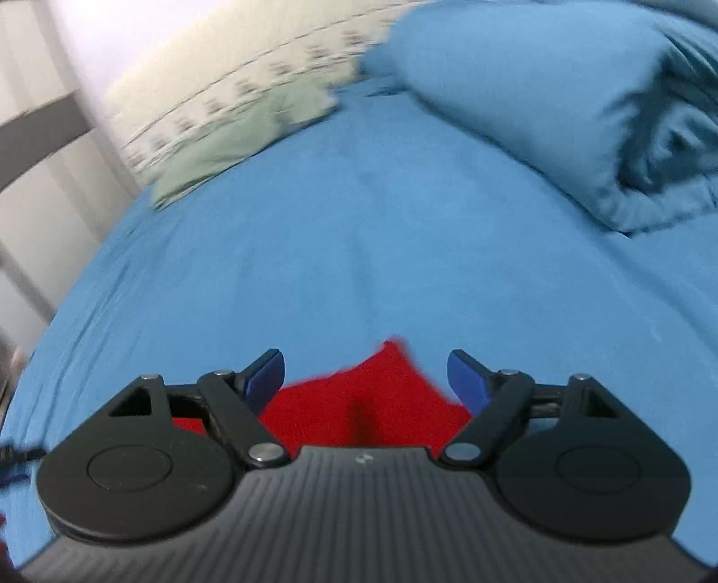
What is the depth value of the surface at column 169, row 35? A rough figure will do. Answer in a sentence.
Answer:
It's 96 cm away.
is the camera less than 300 cm away from the surface at column 282, row 78
Return a boolean.
Answer:
true
What depth would a depth sensor at the camera report for the surface at column 159, row 113? A rough figure will do. Answer in a sentence.
Answer:
The camera is 114 cm from the surface at column 159, row 113.
Is the surface at column 218, row 84 in excess of 200 cm from the lens? Return a boolean.
Answer:
false
